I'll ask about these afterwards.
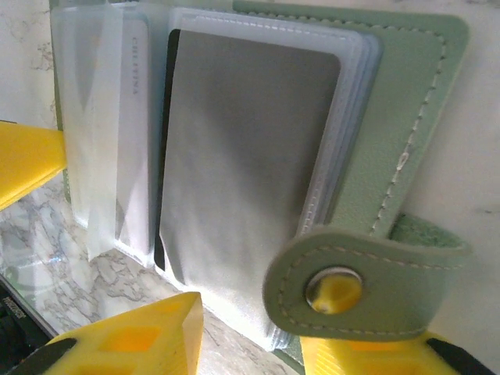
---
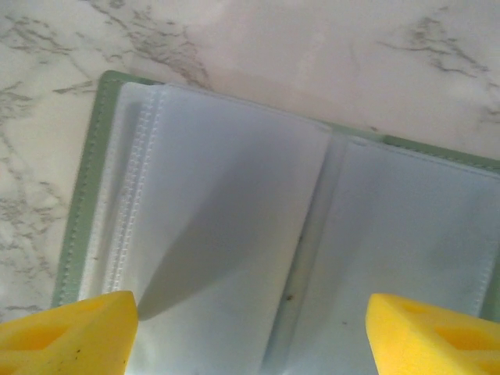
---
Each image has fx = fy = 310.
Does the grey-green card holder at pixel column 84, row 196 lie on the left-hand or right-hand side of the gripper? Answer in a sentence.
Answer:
I'm going with left.
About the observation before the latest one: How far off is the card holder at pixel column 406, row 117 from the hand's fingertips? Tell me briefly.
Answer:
Something like 6.7 centimeters.
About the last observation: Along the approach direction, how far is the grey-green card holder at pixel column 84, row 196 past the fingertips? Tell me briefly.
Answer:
Approximately 3.8 centimeters.
